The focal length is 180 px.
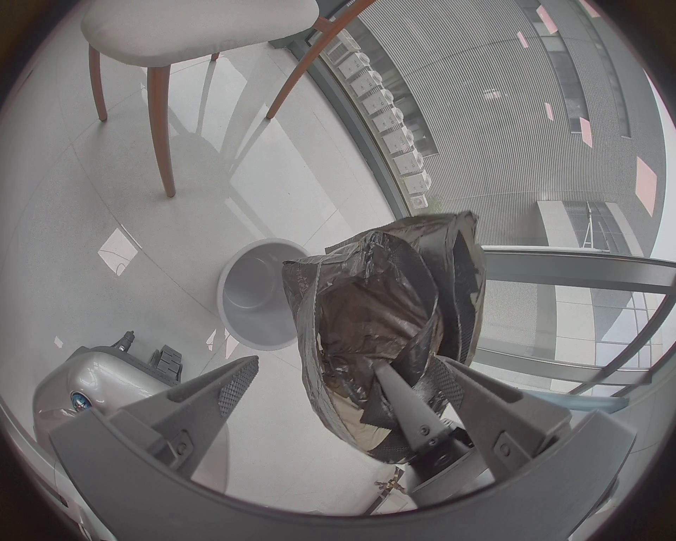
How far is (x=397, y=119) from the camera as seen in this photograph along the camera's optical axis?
0.64m

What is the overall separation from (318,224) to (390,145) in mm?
552

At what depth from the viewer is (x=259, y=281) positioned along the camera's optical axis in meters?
0.53

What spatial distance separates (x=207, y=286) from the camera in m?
0.42

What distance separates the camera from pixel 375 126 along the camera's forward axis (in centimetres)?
71.5

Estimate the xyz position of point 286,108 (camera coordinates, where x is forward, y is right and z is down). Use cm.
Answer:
(52.1, -18.9, -60.3)

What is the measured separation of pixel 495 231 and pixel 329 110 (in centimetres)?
100.8

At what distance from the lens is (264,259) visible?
0.54m

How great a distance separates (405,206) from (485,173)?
453 millimetres

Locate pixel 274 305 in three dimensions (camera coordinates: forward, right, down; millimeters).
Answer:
(494, -177, 98)

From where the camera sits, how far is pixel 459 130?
53.8 cm

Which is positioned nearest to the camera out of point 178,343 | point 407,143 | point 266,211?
point 178,343

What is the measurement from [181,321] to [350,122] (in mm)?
985

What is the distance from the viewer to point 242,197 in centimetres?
47.7

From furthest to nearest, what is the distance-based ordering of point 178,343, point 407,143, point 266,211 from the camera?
point 407,143 > point 266,211 > point 178,343

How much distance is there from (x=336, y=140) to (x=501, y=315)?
5.315 feet

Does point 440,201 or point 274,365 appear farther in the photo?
point 440,201

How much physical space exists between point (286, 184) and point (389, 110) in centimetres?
58.0

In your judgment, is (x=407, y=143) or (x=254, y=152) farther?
(x=407, y=143)

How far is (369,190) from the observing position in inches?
33.01

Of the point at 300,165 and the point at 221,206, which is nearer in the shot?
the point at 221,206

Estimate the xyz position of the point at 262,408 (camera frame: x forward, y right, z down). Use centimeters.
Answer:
(53.0, -26.8, 49.2)

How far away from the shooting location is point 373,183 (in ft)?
2.81
